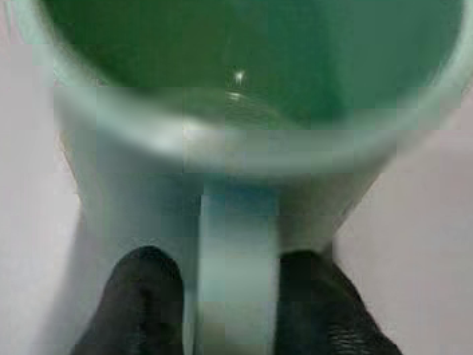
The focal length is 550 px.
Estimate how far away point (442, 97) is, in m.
0.083
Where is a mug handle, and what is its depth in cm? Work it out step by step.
Position in the image: (240, 243)
Opposite edges: (197, 290), (277, 294)
Size in pixels = √((277 − 197)² + (294 − 290)²) = 80 px
True size ≈ 1.1 cm
Depth = focal length × true size / size in pixels = 550 × 1.1 / 80 = 7.6 cm
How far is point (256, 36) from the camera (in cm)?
14.7
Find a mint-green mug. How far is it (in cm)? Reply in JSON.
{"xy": [245, 63], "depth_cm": 15.9}
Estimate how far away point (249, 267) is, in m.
0.076
